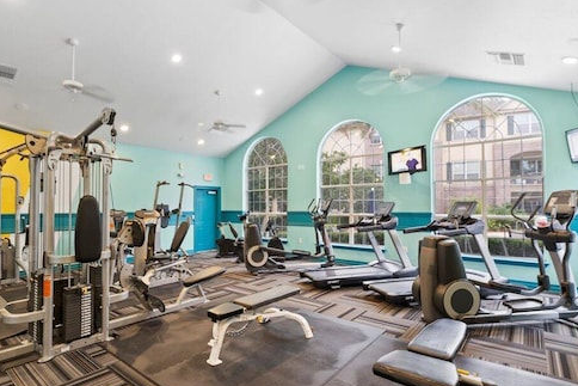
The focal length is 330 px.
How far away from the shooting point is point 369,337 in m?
3.31

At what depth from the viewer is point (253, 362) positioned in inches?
108

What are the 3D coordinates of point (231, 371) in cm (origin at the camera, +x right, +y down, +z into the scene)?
(-48, 144, 259)

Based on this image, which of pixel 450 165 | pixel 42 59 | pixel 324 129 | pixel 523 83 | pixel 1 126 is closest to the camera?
pixel 1 126

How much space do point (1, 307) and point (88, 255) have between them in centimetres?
78

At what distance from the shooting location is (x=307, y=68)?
6857 millimetres

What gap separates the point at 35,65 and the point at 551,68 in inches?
277

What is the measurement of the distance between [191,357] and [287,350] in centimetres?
86

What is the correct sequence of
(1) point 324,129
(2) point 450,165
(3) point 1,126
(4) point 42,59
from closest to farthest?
(3) point 1,126 → (4) point 42,59 → (2) point 450,165 → (1) point 324,129

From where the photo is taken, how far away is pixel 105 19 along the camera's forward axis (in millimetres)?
4144

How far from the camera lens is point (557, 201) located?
3.91m

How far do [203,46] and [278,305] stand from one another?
13.8 feet

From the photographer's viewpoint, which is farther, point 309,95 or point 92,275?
point 309,95

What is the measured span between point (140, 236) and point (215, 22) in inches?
132

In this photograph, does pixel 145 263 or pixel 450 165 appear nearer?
pixel 145 263

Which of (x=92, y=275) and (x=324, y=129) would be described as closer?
(x=92, y=275)

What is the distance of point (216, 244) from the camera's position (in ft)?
29.9

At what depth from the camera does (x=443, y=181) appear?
6322mm

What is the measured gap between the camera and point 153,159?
26.4ft

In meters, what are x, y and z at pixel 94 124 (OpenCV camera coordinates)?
(-1.72, -0.60, 2.76)

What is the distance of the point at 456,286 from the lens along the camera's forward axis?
3068 millimetres

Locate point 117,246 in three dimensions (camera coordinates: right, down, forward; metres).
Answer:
(-2.41, 0.75, 4.37)

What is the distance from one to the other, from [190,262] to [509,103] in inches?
275
